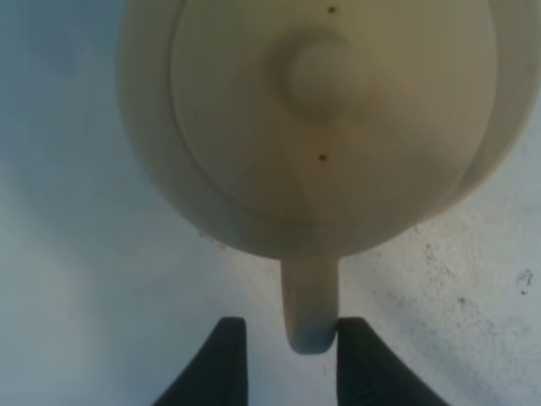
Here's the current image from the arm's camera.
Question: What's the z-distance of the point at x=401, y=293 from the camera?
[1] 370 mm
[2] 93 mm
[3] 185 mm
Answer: [3] 185 mm

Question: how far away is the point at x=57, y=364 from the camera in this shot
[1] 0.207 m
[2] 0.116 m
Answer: [1] 0.207 m

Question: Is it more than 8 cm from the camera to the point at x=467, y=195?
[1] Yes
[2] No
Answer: [1] Yes

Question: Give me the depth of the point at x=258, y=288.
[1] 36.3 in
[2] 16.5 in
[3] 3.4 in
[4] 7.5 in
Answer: [4] 7.5 in

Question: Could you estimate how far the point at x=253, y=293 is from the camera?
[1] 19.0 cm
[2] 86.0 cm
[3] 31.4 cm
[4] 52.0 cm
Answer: [1] 19.0 cm

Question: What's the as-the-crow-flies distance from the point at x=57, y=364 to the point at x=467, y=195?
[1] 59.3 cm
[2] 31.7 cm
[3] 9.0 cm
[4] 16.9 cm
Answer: [4] 16.9 cm

